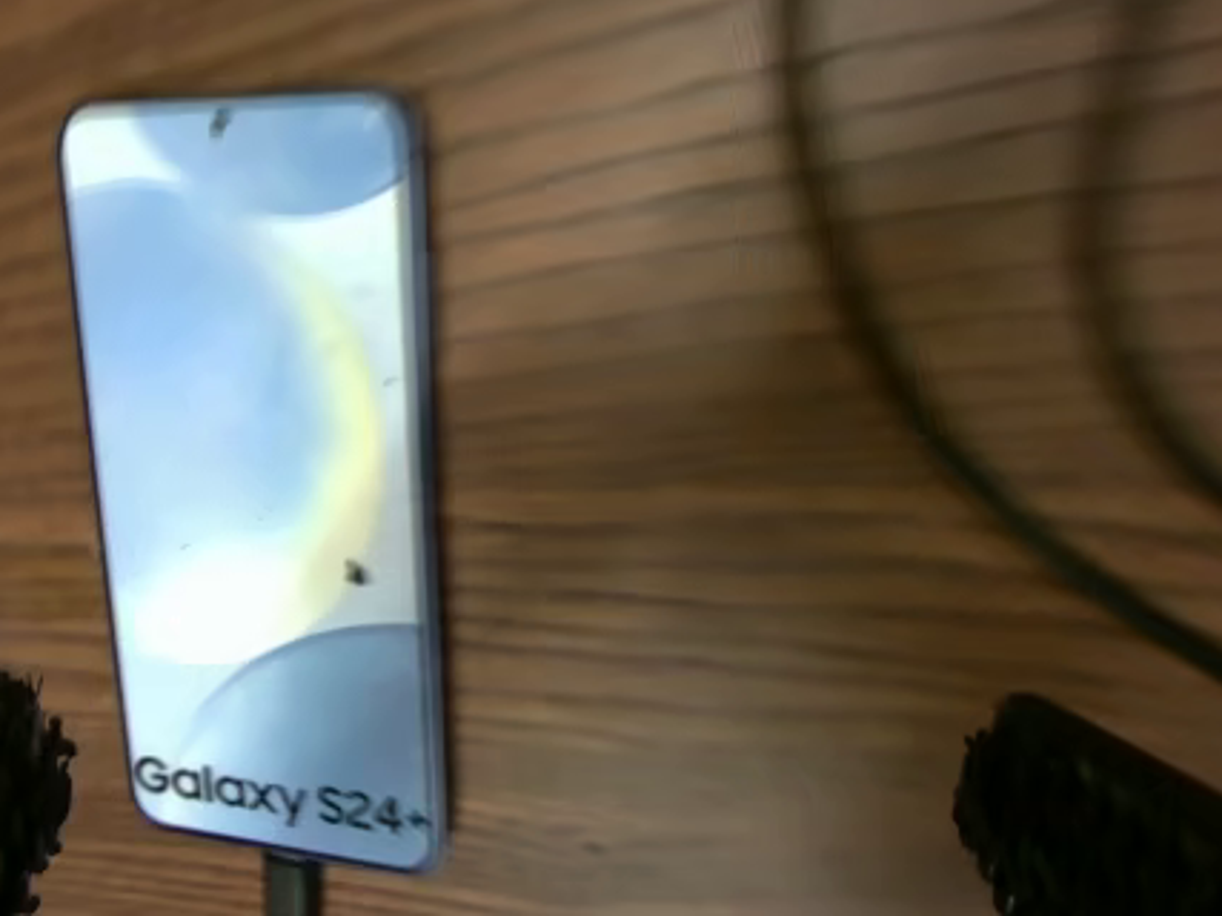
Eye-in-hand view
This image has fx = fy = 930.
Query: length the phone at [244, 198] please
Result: It measures roughly 6.2 inches.
